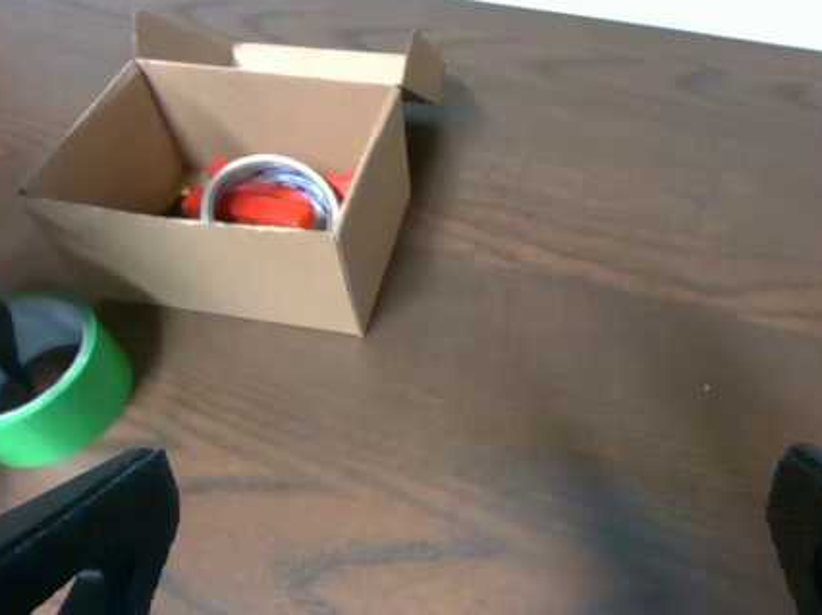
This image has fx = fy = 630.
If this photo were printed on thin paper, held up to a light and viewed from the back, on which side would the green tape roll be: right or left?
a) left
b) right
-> b)
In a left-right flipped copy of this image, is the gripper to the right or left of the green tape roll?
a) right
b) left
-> b)
